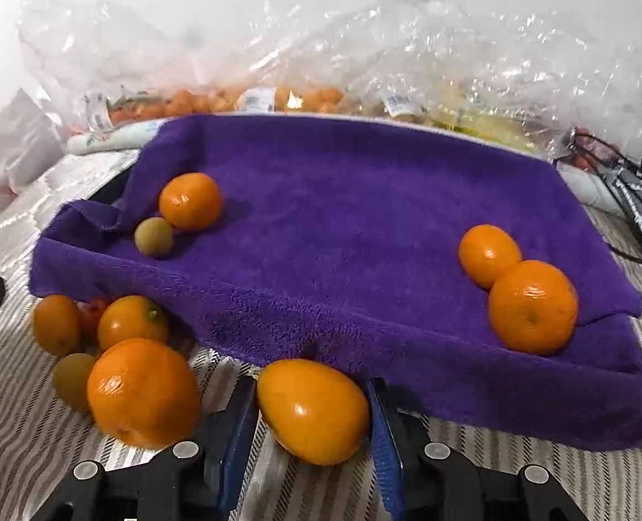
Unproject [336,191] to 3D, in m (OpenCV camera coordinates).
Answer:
(0.011, -0.049, 0.239)

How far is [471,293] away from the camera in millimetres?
163

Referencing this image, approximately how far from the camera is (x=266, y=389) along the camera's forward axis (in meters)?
0.104

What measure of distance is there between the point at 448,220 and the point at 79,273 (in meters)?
0.225

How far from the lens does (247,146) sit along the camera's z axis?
0.287 m

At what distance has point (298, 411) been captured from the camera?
94mm

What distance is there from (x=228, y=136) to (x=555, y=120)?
0.308 meters

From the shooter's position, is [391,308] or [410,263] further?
[410,263]

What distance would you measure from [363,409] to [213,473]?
52mm

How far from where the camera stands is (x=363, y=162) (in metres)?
0.267

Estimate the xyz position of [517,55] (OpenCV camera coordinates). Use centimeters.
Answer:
(19.7, -21.5, 25.7)

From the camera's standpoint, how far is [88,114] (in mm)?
332

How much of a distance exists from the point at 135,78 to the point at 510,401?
49.0 cm

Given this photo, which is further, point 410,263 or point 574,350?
point 410,263

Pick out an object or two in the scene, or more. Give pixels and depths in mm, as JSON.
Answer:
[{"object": "oval orange", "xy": [311, 410], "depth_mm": 94}, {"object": "big orange", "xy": [142, 393], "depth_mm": 94}, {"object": "purple towel", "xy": [332, 211], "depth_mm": 220}]

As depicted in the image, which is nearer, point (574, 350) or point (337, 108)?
point (574, 350)

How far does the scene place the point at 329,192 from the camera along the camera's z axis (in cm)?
23.8

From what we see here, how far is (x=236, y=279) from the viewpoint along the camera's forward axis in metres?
0.175
